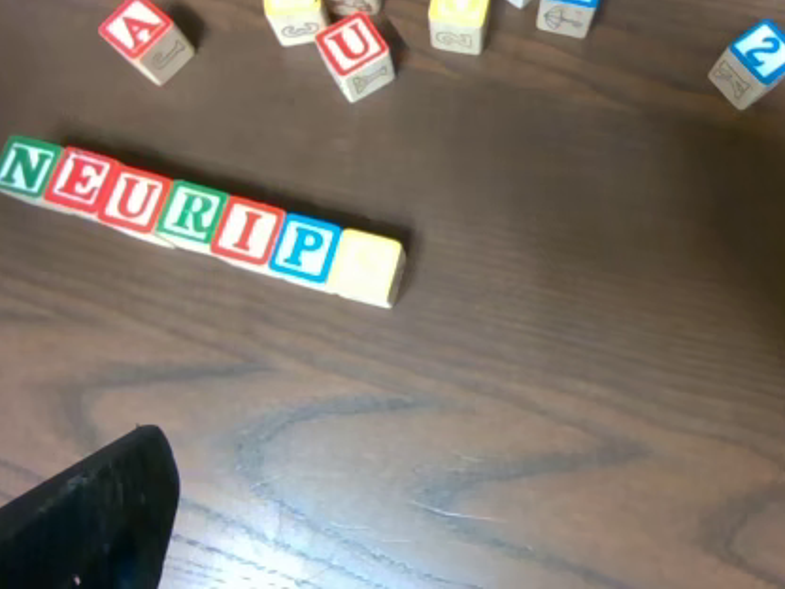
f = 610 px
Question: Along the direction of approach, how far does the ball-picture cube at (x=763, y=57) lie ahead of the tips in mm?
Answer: 264

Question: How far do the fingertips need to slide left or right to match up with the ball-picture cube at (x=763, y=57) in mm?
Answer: 154 right

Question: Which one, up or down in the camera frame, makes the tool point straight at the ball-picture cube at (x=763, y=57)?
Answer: up

